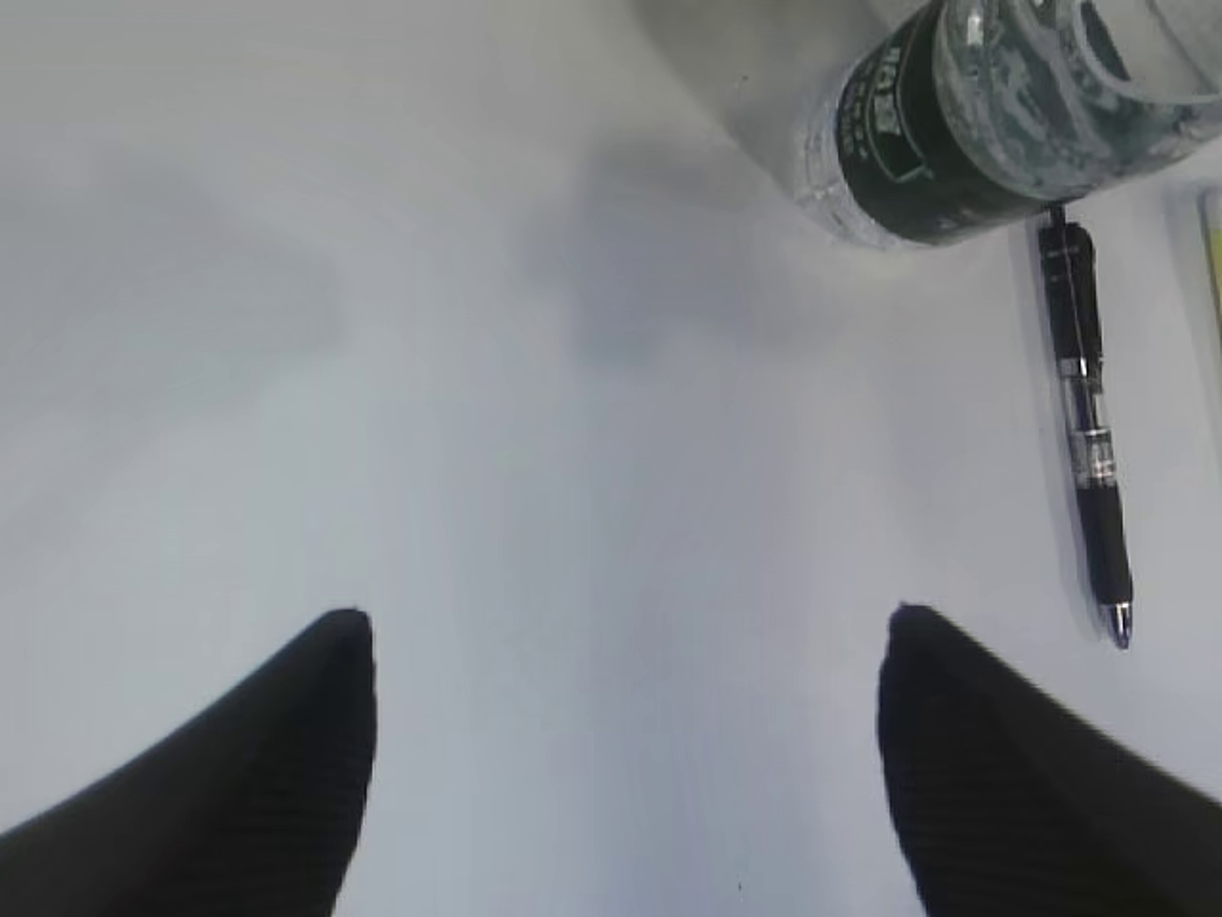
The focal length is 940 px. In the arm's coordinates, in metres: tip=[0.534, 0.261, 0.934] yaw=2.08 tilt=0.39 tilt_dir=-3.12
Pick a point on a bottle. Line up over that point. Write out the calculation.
Bottle: pixel (999, 109)
Spot straight below the gripper: (519, 520)
Error right in the image ≈ 0.088 m
Error up in the image ≈ 0.095 m
Image right, in the arm's axes = (cos(yaw), sin(yaw)) = (cos(2.08), sin(2.08)) = (-0.487, 0.873)
Image up, in the arm's axes = (-sin(yaw), cos(yaw)) = (-0.873, -0.487)
Move = error right × image right + error up × image up = 0.088 × (-0.487, 0.873) + 0.095 × (-0.873, -0.487) = (-0.126, 0.031) m
New position = tip + move = (0.534, 0.261) + (-0.126, 0.031) = (0.408, 0.292) m
Length of the move = √((-0.126)² + 0.031²) = 0.130 m
Lined up already (within 0.02 m)? 0.130 ≥ 0.02, so no
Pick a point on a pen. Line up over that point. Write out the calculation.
Pen: pixel (1066, 249)
Spot straight below the gripper: (519, 520)
Error right in the image ≈ 0.173 m
Error up in the image ≈ 0.086 m
Image right, in the arm's axes = (cos(yaw), sin(yaw)) = (cos(2.08), sin(2.08)) = (-0.487, 0.873)
Image up, in the arm's axes = (-sin(yaw), cos(yaw)) = (-0.873, -0.487)
Move = error right × image right + error up × image up = 0.173 × (-0.487, 0.873) + 0.086 × (-0.873, -0.487) = (-0.159, 0.109) m
New position = tip + move = (0.534, 0.261) + (-0.159, 0.109) = (0.375, 0.370) m
Length of the move = √((-0.159)² + 0.109²) = 0.193 m
Lined up already (within 0.02 m)? 0.193 ≥ 0.02, so no
